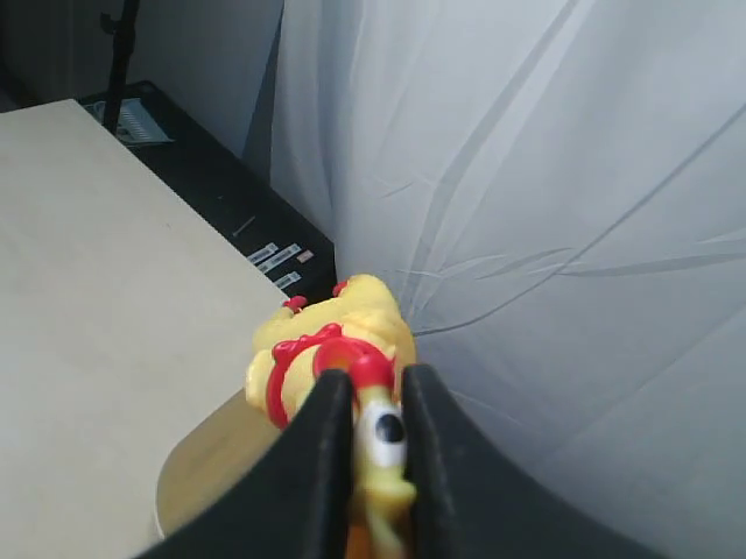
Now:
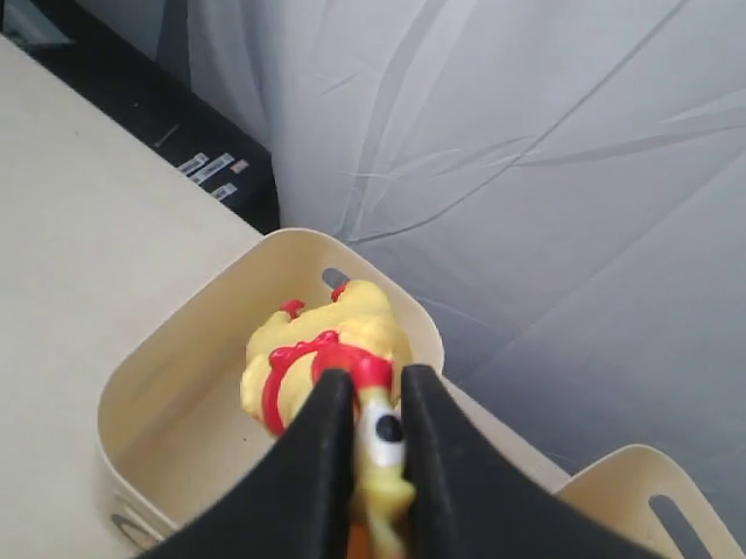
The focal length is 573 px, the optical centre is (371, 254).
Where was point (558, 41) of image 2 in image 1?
[599, 165]
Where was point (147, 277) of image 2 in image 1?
[210, 357]
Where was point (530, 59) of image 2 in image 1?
[573, 179]
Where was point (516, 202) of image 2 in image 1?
[561, 309]
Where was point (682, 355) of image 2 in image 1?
[734, 480]
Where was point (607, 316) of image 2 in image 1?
[655, 432]
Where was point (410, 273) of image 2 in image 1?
[457, 369]
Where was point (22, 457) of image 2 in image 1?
[81, 515]
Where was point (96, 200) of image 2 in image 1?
[174, 284]
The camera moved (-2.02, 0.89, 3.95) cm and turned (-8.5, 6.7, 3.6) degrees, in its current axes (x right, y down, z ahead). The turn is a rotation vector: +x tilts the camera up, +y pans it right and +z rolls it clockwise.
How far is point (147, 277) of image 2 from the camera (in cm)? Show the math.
Match in image 1: (210, 357)
Lens distortion: small
With the camera's turn undone = (210, 357) rotated by (8.5, -6.7, -3.6) degrees = (143, 285)
Disparity in y = 285 - 277 = 8 px, too small to triangulate
Depth by eye: about 51.8 cm
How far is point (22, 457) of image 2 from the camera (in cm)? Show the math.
Match in image 1: (81, 515)
Lens distortion: small
With the camera's turn undone = (81, 515) rotated by (8.5, -6.7, -3.6) degrees = (26, 451)
Disparity in y = 451 - 457 = -6 px, too small to triangulate
Depth by eye: about 39.8 cm
